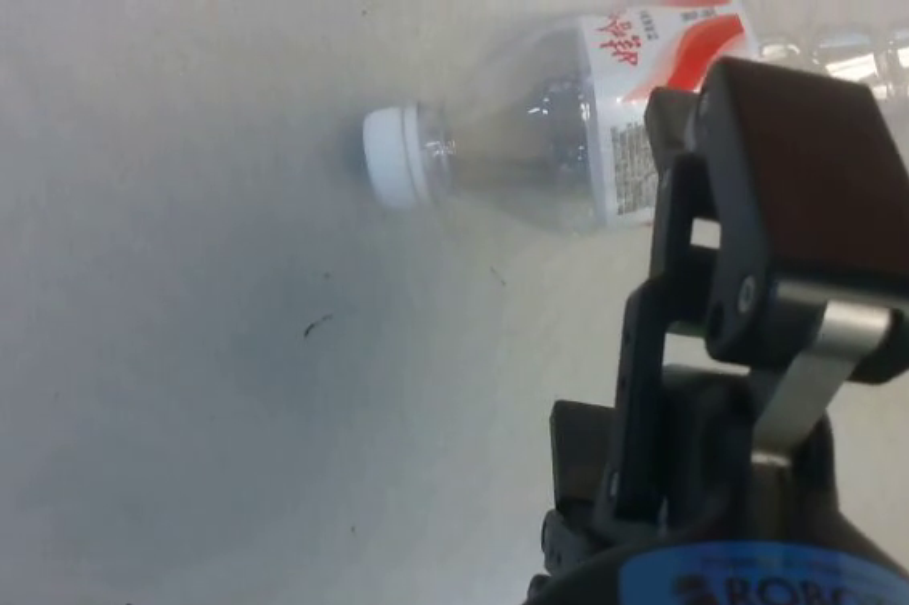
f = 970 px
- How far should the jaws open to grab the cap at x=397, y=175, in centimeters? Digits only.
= 1.8
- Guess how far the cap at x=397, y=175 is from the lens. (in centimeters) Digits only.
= 31.6
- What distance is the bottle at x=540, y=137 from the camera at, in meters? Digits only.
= 0.317
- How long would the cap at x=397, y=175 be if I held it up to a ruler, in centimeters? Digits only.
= 3.2
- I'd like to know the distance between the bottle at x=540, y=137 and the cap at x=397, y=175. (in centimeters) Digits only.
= 4.8
